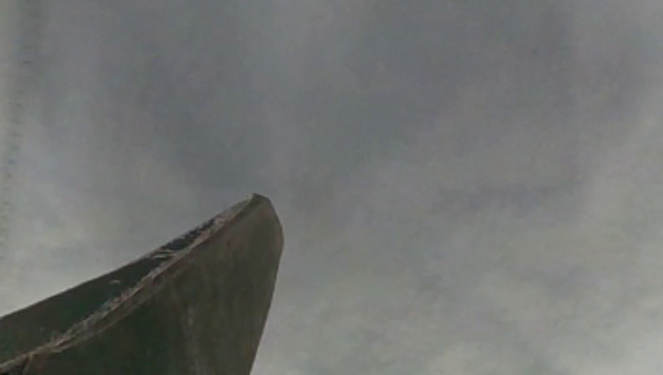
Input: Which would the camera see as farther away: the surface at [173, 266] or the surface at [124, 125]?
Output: the surface at [124, 125]
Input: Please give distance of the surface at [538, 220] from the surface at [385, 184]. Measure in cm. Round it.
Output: 4 cm
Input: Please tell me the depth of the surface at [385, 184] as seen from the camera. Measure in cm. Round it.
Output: 17 cm
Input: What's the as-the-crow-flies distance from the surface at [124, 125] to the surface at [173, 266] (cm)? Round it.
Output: 5 cm
